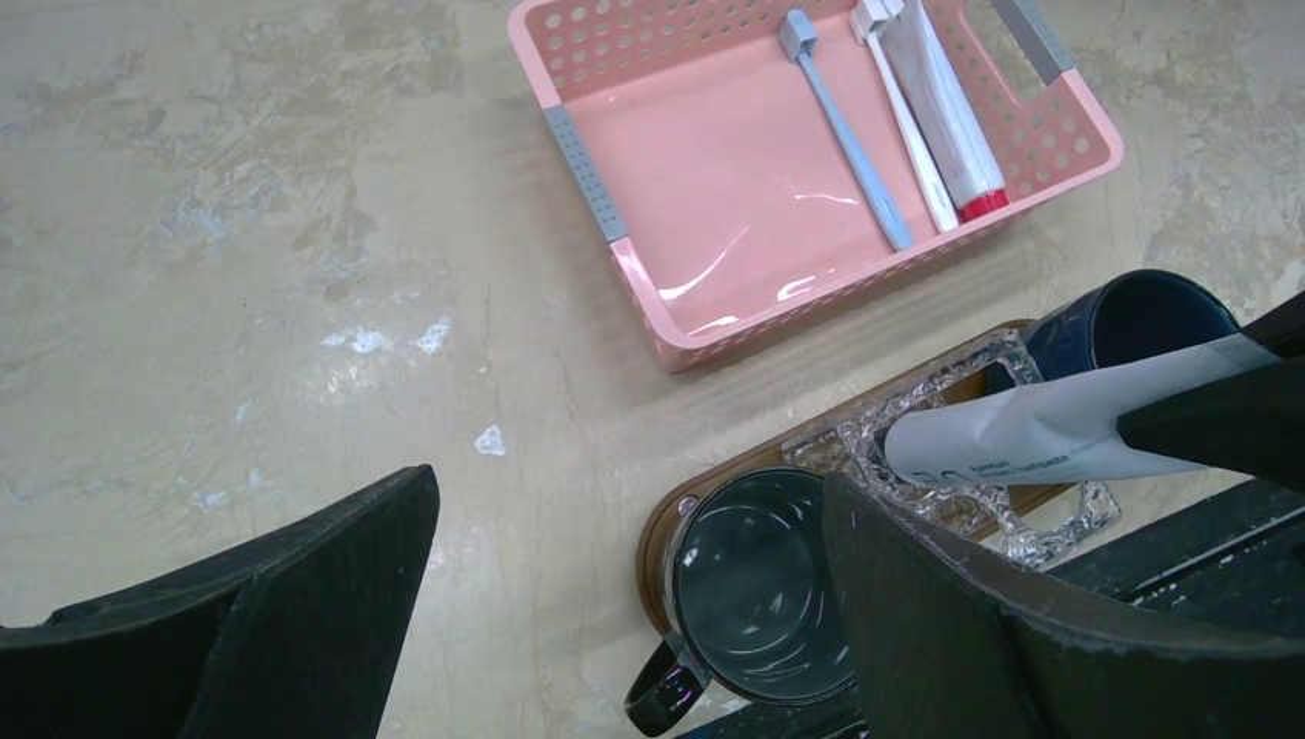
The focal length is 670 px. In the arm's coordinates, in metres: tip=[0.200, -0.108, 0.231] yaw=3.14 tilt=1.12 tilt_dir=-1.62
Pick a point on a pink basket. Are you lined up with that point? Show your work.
Pink basket: pixel (750, 247)
Going straight down, the gripper lands at: (603, 531)
Gap right in the image ≈ 0.087 m
Gap up in the image ≈ 0.175 m
Image right, in the arm's axes = (cos(yaw), sin(yaw)) = (cos(3.14), sin(3.14)) = (-1.000, 0.002)
Image up, in the arm's axes = (-sin(yaw), cos(yaw)) = (-0.002, -1.000)
Move = gap right × image right + gap up × image up = 0.087 × (-1.000, 0.002) + 0.175 × (-0.002, -1.000) = (-0.087, -0.175) m
New position = tip + move = (0.200, -0.108) + (-0.087, -0.175) = (0.113, -0.283) m
Length of the move = √((-0.087)² + (-0.175)²) = 0.195 m
Lined up (within 0.02 m)? 0.195 ≥ 0.02, so no
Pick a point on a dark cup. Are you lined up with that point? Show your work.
Dark cup: pixel (754, 638)
Going straight down, the gripper lands at: (603, 531)
Gap right in the image ≈ 0.074 m
Gap up in the image ≈ -0.052 m
Image right, in the arm's axes = (cos(yaw), sin(yaw)) = (cos(3.14), sin(3.14)) = (-1.000, 0.002)
Image up, in the arm's axes = (-sin(yaw), cos(yaw)) = (-0.002, -1.000)
Move = gap right × image right + gap up × image up = 0.074 × (-1.000, 0.002) + (-0.052) × (-0.002, -1.000) = (-0.074, 0.052) m
New position = tip + move = (0.200, -0.108) + (-0.074, 0.052) = (0.126, -0.056) m
Length of the move = √((-0.074)² + 0.052²) = 0.090 m
Lined up (within 0.02 m)? 0.090 ≥ 0.02, so no
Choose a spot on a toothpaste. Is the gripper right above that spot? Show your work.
Toothpaste: pixel (927, 76)
Going straight down, the gripper lands at: (603, 531)
Gap right in the image ≈ 0.201 m
Gap up in the image ≈ 0.287 m
Image right, in the arm's axes = (cos(yaw), sin(yaw)) = (cos(3.14), sin(3.14)) = (-1.000, 0.002)
Image up, in the arm's axes = (-sin(yaw), cos(yaw)) = (-0.002, -1.000)
Move = gap right × image right + gap up × image up = 0.201 × (-1.000, 0.002) + 0.287 × (-0.002, -1.000) = (-0.202, -0.287) m
New position = tip + move = (0.200, -0.108) + (-0.202, -0.287) = (-0.002, -0.395) m
Length of the move = √((-0.202)² + (-0.287)²) = 0.351 m
Lined up (within 0.02 m)? 0.351 ≥ 0.02, so no
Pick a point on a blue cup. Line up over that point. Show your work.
Blue cup: pixel (1148, 314)
Going straight down, the gripper lands at: (603, 531)
Gap right in the image ≈ 0.274 m
Gap up in the image ≈ 0.106 m
Image right, in the arm's axes = (cos(yaw), sin(yaw)) = (cos(3.14), sin(3.14)) = (-1.000, 0.002)
Image up, in the arm's axes = (-sin(yaw), cos(yaw)) = (-0.002, -1.000)
Move = gap right × image right + gap up × image up = 0.274 × (-1.000, 0.002) + 0.106 × (-0.002, -1.000) = (-0.274, -0.105) m
New position = tip + move = (0.200, -0.108) + (-0.274, -0.105) = (-0.074, -0.213) m
Length of the move = √((-0.274)² + (-0.105)²) = 0.293 m
Already lined up (within 0.02 m)? 0.293 ≥ 0.02, so no
